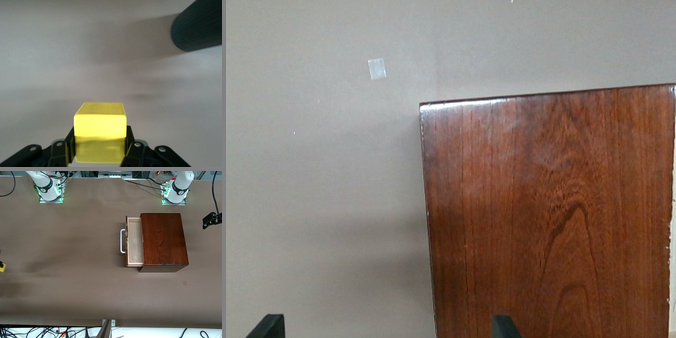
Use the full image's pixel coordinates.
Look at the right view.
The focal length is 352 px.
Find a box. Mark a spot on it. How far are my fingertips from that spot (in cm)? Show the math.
Where the fingertips would meet: pixel (388, 323), depth: about 16.4 cm
Box: pixel (553, 242), depth: about 36.9 cm
Forward = object depth - fingertip depth = 36.9 - 16.4 = 20.5 cm
Right of the fingertips: about 16.1 cm
Down from the fingertips: about -0.8 cm
Straight-line distance = sqrt(forward^2 + right^2 + down^2) = sqrt(20.5^2 + 16.1^2 + (-0.8)^2) = 26.1 cm
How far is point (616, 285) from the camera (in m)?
0.376
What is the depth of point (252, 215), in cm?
57.9
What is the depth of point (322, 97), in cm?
55.0
